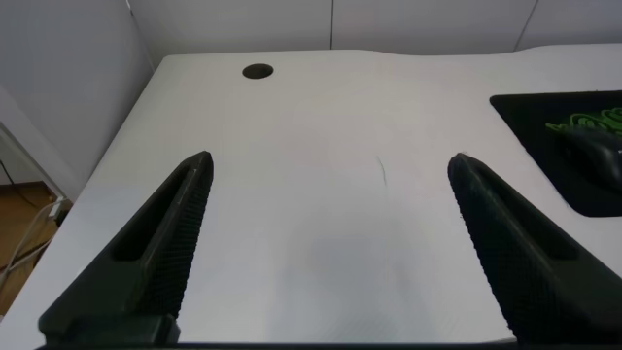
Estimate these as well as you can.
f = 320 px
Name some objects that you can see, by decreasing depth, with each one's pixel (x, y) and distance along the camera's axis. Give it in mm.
black mouse pad: [534, 119], 483 mm
black computer mouse: [598, 151], 392 mm

